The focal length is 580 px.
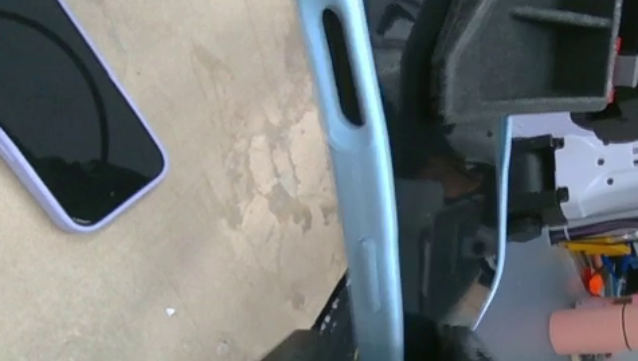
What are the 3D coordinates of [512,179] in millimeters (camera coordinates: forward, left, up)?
(491, -170, 2)

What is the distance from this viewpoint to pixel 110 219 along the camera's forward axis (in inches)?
12.96

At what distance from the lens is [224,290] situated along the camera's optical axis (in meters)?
0.387

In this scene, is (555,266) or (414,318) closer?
(414,318)

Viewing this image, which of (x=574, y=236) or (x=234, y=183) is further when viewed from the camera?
(x=574, y=236)

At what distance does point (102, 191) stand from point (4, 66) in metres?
0.072

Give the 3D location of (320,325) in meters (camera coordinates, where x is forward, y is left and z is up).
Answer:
(0.447, -0.002, -0.113)

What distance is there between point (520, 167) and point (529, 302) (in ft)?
1.055

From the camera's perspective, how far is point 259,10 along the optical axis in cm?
47.0

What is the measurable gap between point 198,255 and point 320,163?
0.146 meters

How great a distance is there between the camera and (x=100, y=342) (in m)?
0.319

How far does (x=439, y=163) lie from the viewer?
0.133m

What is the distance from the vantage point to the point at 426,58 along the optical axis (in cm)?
12.9

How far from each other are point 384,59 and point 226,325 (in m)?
0.295

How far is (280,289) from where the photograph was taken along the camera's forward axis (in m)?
0.422

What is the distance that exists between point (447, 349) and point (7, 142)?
0.252 meters

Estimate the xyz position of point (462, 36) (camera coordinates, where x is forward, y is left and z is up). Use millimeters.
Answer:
(119, -30, 29)

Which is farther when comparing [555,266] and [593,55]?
[555,266]

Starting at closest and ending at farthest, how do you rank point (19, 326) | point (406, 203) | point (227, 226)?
point (406, 203) → point (19, 326) → point (227, 226)

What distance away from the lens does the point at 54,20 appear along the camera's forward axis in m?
0.332

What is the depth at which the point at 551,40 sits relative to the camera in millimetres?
150

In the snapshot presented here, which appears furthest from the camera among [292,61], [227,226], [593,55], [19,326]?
[292,61]

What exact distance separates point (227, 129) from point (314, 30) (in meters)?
0.315
